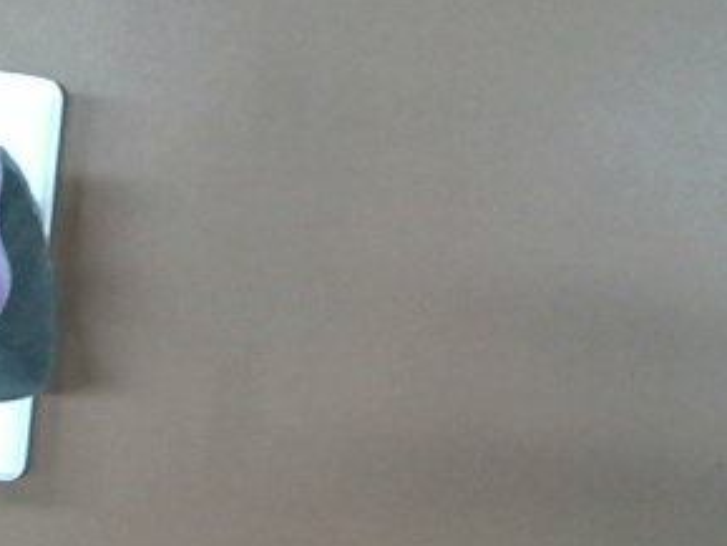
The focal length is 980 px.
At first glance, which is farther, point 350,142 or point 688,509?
point 688,509

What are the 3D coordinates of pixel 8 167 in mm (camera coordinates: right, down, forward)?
(-162, -48, 439)

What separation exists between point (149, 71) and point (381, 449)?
0.261 meters

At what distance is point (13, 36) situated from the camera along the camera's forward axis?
552 mm

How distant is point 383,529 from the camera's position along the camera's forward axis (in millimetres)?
598

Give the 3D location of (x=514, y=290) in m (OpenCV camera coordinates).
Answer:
(0.088, 0.011, 0.591)

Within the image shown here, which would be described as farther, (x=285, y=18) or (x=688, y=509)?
(x=688, y=509)

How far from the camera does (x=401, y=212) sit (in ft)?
1.904

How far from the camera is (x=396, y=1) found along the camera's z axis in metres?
0.569

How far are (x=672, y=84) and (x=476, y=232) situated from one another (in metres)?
0.139

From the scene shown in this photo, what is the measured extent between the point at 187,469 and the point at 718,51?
15.52 inches

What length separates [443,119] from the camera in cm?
57.7

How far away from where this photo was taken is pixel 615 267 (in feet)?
1.950

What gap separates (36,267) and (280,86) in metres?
0.179

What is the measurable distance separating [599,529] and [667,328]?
5.16 inches

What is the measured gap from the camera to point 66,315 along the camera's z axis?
0.569 metres

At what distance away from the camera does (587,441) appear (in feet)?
1.978

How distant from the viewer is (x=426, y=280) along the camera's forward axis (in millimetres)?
585

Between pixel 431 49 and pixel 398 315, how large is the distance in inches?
6.06

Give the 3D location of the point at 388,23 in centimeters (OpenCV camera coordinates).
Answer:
(1.3, -14.0, 57.0)

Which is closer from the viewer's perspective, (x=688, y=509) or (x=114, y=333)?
(x=114, y=333)
